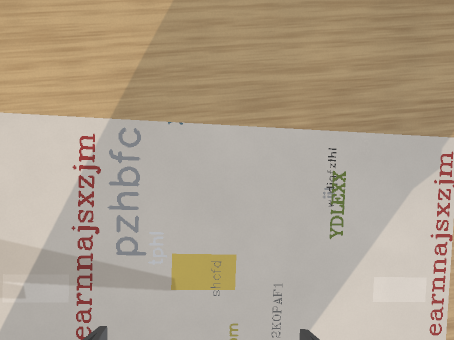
Centering the claw on the sheet of paper at [184, 287] means moving it 1.1 cm to the left and 0.7 cm up.
The approach-axis offset between the TCP and the sheet of paper at [184, 287] is 3.7 cm.
To grasp the spot at pixel [413, 141], the jaws have to slide right.
For the jaws to point directly at the spot at pixel [413, 141], the camera frame direction is up.
